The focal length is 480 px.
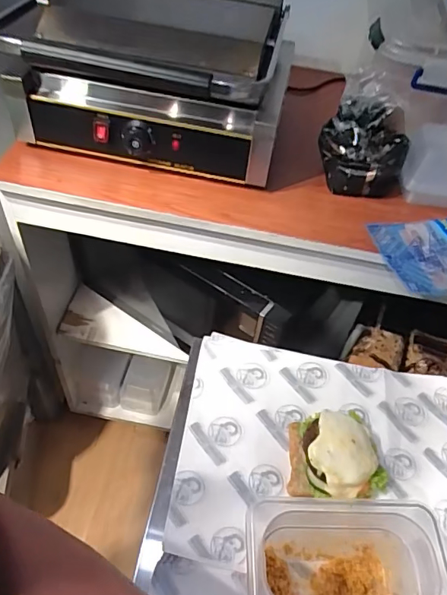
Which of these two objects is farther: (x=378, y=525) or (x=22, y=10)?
(x=22, y=10)

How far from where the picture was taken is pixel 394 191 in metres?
0.84

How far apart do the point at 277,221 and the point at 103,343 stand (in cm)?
56.2

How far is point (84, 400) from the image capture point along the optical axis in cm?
139.0

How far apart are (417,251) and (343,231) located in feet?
0.39

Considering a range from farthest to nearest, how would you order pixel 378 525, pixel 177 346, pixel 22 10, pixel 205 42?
1. pixel 177 346
2. pixel 22 10
3. pixel 205 42
4. pixel 378 525

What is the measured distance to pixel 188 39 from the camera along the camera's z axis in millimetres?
765

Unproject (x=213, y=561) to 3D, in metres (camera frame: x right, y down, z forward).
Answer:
(-0.011, 0.286, 0.498)

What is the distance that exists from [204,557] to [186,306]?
0.56m

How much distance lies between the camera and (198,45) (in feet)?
2.50

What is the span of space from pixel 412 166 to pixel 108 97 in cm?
49.8

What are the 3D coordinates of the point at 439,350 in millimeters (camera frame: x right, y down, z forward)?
(485, 121, 1077)

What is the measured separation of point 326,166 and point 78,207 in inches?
16.40

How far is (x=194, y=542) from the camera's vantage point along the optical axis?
0.51m

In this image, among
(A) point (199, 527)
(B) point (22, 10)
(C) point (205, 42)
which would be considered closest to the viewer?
(A) point (199, 527)

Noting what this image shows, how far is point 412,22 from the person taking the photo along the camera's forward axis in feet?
3.09

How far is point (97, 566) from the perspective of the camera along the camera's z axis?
1.158ft

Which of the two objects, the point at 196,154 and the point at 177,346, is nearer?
the point at 196,154

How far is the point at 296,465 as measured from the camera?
577mm

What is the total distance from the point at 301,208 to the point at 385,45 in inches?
10.72

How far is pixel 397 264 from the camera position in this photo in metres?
0.74

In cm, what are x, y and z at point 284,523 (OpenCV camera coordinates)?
(5.6, 20.6, 42.3)

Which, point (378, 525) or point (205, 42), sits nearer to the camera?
point (378, 525)
